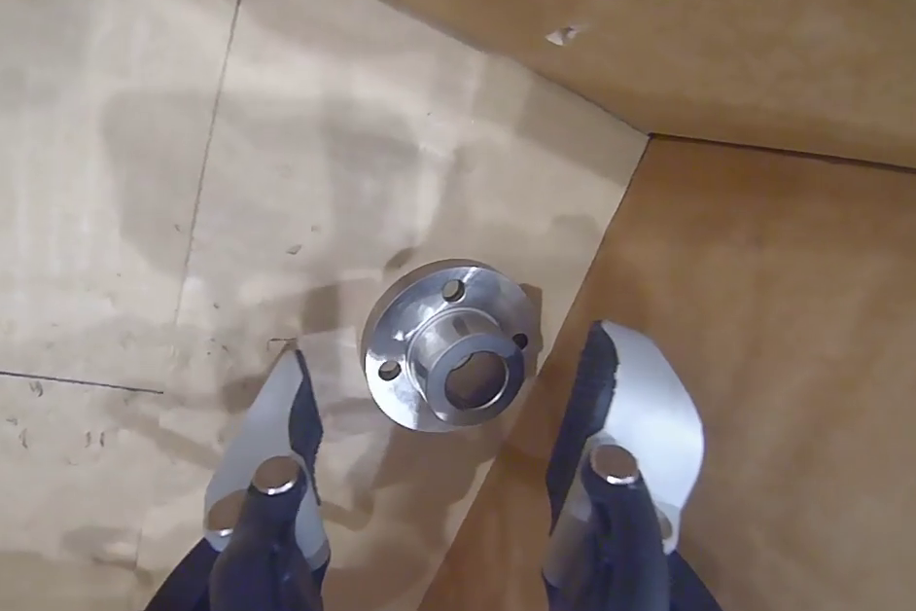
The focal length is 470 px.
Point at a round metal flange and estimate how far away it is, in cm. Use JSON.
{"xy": [451, 339], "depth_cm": 12.6}
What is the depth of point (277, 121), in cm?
10.6
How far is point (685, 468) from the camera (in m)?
0.087
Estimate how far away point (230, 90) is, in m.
0.100
